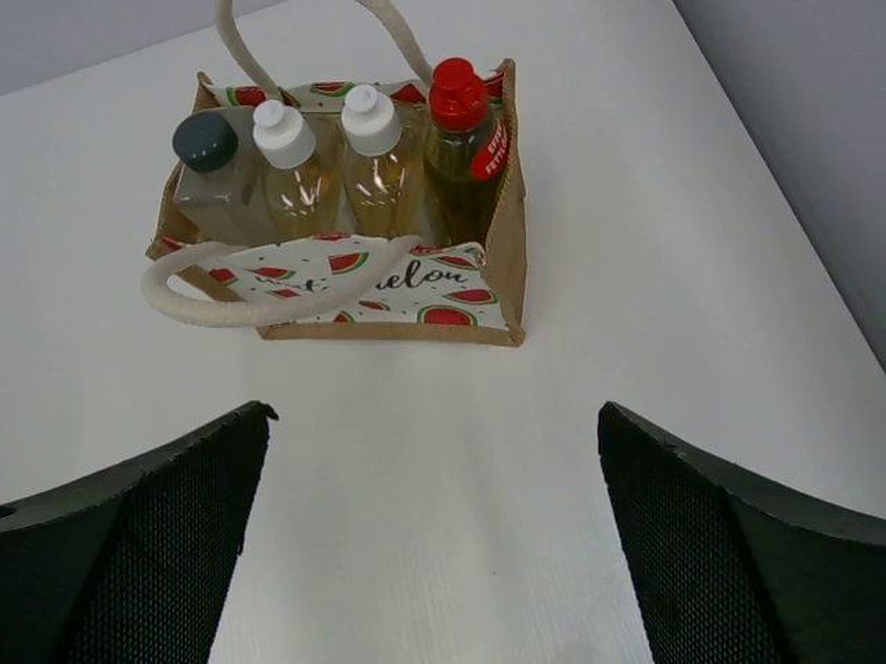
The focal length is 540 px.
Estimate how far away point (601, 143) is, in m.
0.473
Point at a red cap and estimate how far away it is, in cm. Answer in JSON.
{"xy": [460, 100], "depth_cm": 26.7}
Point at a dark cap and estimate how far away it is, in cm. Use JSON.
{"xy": [204, 139], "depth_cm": 31.4}
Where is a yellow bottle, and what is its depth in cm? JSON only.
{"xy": [299, 148], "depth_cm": 31.1}
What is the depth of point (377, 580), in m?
0.383
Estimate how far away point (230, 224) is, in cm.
33.3
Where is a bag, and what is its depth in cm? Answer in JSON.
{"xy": [349, 287], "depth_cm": 24.0}
